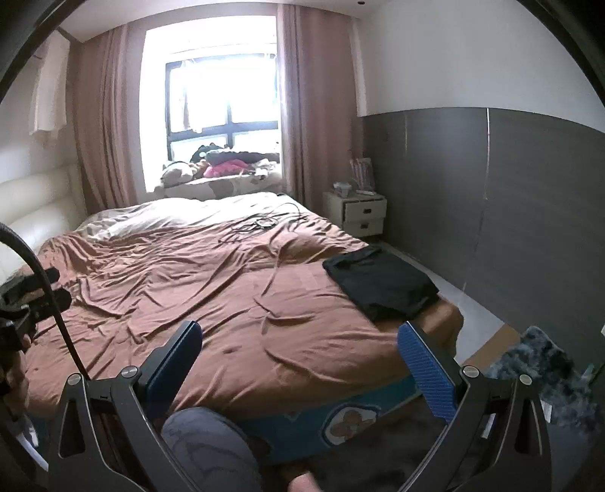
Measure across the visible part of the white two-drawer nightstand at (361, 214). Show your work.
True size ≈ 40.3 cm
Opposite edges: (323, 213), (385, 216)
Size in the image = √((385 - 323)² + (216 - 213)²) = 62 px
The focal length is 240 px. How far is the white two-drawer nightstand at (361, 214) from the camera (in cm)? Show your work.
Distance = focal length · true size / size in the image = 240 · 40.3 / 62 = 156.0 cm
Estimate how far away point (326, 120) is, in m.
1.44
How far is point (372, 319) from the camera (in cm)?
42.6
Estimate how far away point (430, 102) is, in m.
0.90
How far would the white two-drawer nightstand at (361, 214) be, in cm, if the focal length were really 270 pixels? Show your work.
Distance = focal length · true size / size in the image = 270 · 40.3 / 62 = 175.5 cm
